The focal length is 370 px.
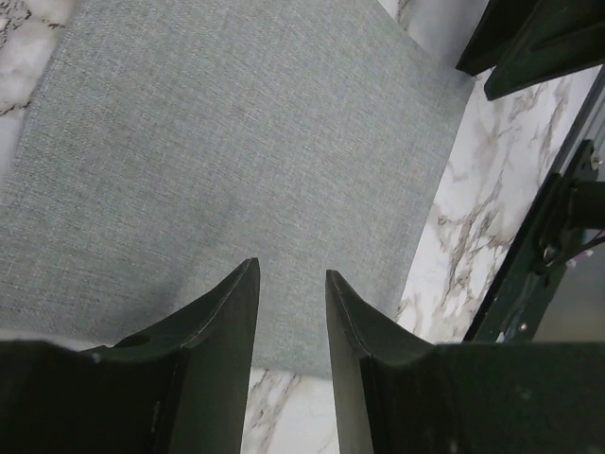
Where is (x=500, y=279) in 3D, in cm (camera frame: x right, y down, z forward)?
(22.0, 5.4, 41.4)

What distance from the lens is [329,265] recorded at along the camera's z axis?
25.1cm

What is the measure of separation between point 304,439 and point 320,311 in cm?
9.3

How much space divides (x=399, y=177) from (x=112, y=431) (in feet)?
0.88

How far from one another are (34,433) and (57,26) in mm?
174

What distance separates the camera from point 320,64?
0.23 m

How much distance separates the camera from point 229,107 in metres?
0.20

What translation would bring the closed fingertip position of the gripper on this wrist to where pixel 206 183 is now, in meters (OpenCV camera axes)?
(-0.046, -0.044, 0.047)

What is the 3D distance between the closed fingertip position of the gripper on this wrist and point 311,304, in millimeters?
101

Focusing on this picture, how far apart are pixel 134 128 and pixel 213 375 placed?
0.13 m

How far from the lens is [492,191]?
14.88 inches

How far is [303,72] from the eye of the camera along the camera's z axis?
22.5 centimetres

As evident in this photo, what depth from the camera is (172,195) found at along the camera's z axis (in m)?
0.19

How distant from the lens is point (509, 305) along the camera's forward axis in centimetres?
43.2

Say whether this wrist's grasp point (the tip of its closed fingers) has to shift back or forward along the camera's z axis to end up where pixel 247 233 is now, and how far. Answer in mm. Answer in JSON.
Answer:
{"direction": "forward", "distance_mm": 65}

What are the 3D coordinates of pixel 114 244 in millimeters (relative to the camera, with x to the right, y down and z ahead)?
(-89, 6, 173)

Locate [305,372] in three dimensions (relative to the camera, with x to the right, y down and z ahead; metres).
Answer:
(0.001, 0.096, 0.252)

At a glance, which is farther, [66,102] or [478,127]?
[478,127]

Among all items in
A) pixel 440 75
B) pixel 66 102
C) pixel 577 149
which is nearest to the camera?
pixel 66 102

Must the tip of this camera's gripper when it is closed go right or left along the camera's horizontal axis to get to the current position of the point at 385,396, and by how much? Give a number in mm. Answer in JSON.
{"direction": "right", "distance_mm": 17}

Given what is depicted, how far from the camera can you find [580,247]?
50.9cm

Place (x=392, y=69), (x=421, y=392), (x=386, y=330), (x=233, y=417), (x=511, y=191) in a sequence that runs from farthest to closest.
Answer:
1. (x=511, y=191)
2. (x=392, y=69)
3. (x=233, y=417)
4. (x=386, y=330)
5. (x=421, y=392)

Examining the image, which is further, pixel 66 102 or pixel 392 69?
pixel 392 69

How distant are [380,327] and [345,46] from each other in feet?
0.70

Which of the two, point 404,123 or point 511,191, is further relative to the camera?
point 511,191

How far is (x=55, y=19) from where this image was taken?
15.0 cm

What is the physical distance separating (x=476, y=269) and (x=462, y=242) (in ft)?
0.14
